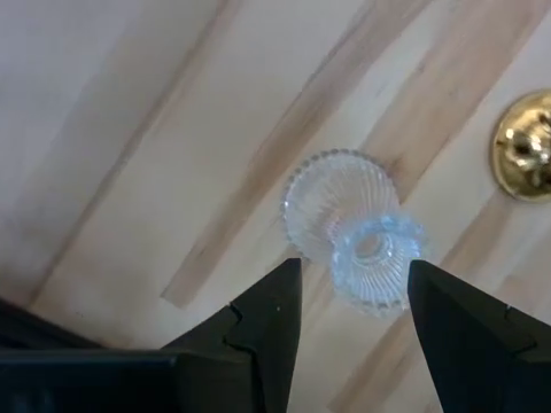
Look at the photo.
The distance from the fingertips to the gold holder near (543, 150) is 6.3 inches.
